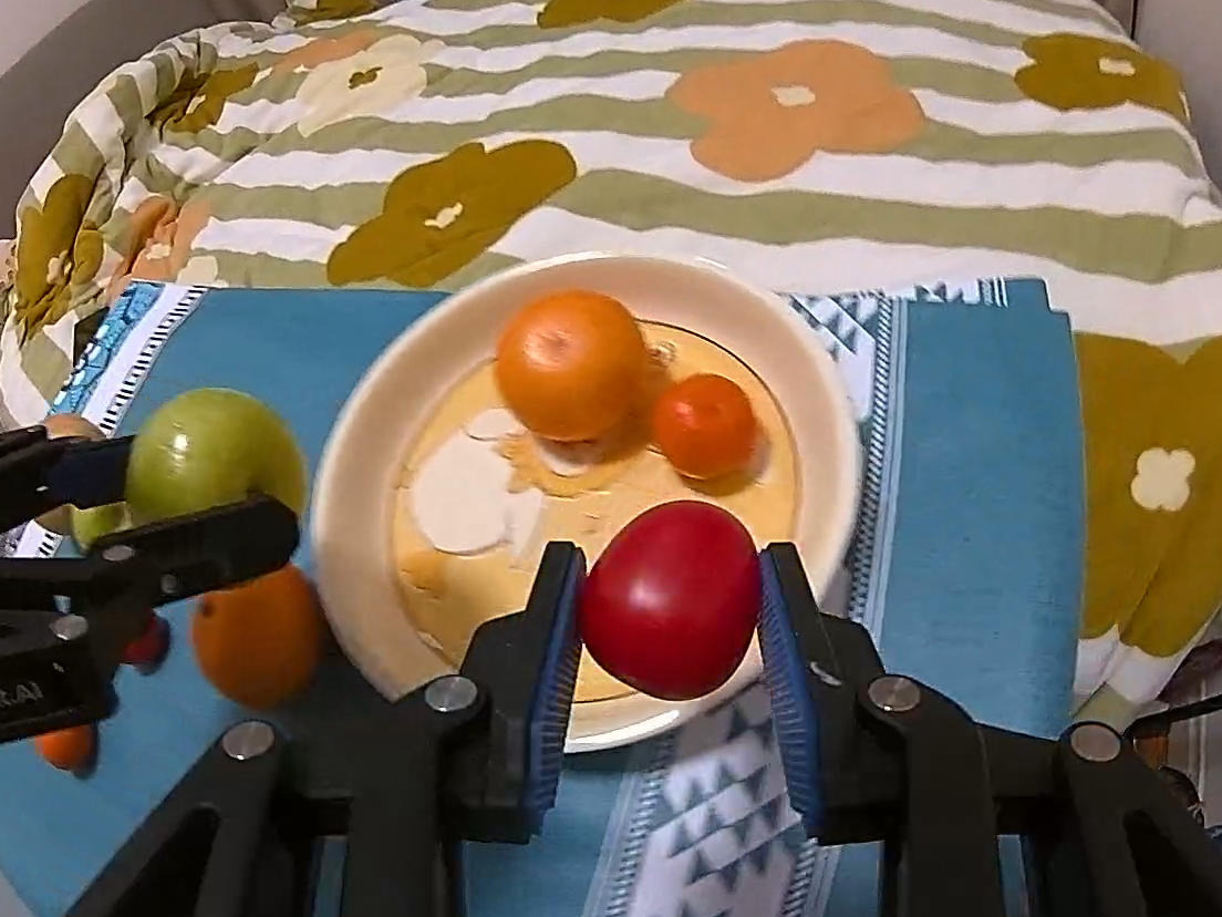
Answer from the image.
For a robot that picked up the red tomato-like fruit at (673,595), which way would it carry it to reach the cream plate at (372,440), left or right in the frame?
left
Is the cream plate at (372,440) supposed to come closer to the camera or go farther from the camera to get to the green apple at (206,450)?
closer
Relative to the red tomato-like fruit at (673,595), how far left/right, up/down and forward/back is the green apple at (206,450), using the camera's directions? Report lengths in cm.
11 left; 2 up; 3 forward
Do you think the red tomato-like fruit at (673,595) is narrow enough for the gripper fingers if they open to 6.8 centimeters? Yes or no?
Yes
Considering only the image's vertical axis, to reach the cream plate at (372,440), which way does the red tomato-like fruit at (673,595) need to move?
up
